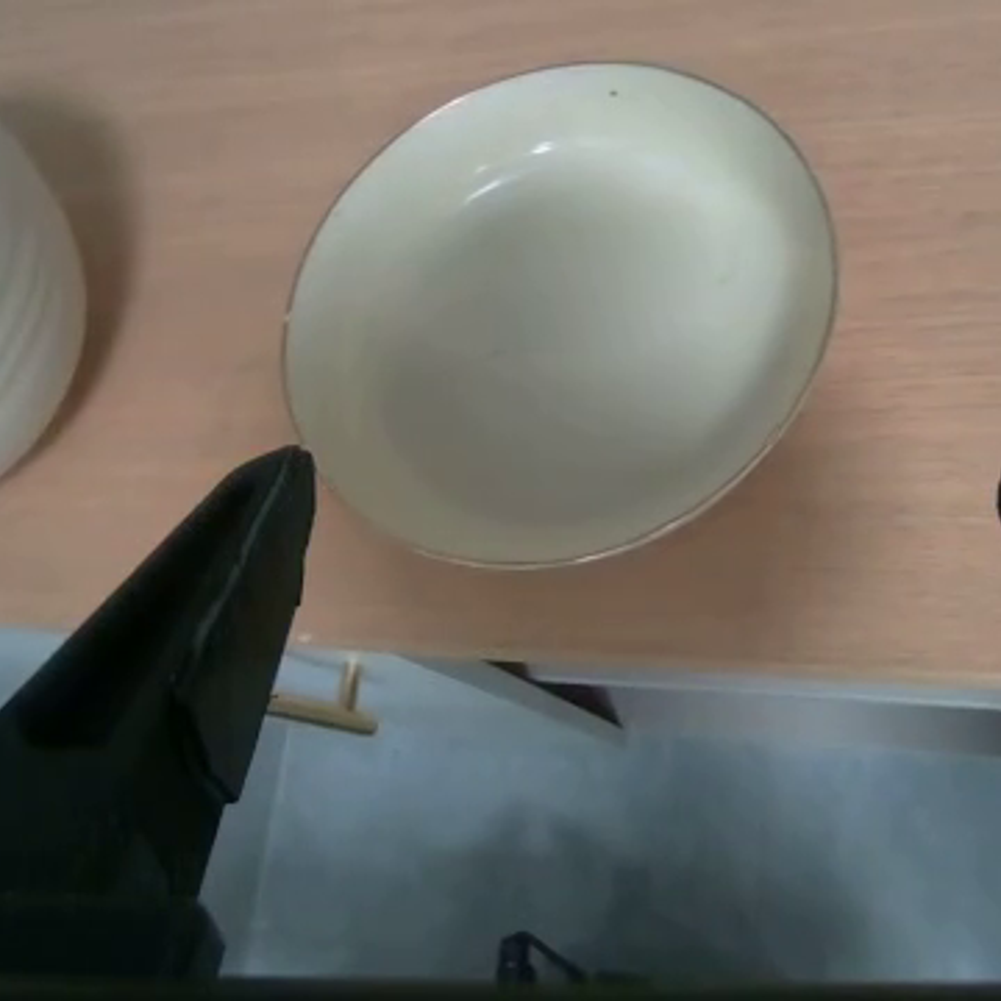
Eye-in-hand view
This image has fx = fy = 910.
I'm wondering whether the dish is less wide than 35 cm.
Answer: Yes.
